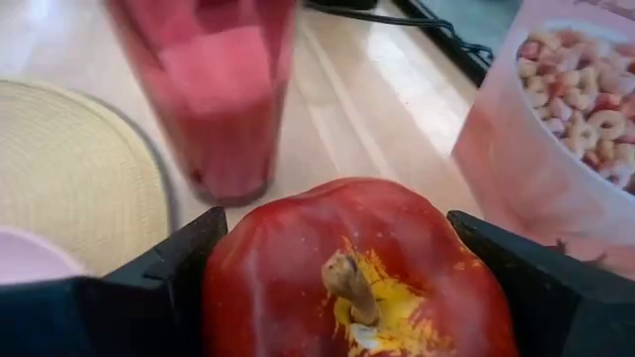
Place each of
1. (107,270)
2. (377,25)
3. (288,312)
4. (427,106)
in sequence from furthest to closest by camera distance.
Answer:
(377,25), (427,106), (107,270), (288,312)

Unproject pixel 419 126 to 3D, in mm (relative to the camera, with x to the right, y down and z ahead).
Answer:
(97, -47, 297)

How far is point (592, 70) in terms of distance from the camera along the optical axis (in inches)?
6.00

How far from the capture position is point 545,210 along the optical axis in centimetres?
18.3

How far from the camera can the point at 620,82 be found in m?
0.142

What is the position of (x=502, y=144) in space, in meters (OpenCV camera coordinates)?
(0.125, -0.022, 0.212)

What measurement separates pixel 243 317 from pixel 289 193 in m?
0.168

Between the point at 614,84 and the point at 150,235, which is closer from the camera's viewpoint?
the point at 614,84

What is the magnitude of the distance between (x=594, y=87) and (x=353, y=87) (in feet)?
0.673

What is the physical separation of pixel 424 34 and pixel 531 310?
423 mm

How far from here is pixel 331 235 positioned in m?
0.073

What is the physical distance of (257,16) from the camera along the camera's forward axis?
0.122 meters

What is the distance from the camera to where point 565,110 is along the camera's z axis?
0.167m

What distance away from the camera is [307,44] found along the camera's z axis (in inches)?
14.75

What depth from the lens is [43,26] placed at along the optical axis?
33.9 centimetres

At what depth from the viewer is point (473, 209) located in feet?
0.785

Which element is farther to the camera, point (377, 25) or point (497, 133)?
point (377, 25)

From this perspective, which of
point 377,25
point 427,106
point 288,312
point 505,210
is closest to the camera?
point 288,312

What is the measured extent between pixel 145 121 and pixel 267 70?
0.553ft

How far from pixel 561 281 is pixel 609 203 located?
125 millimetres

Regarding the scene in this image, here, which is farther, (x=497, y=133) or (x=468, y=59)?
(x=468, y=59)

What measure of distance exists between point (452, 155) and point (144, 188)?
24.2 centimetres

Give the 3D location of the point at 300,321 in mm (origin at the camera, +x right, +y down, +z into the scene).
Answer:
(-3, 29, 64)
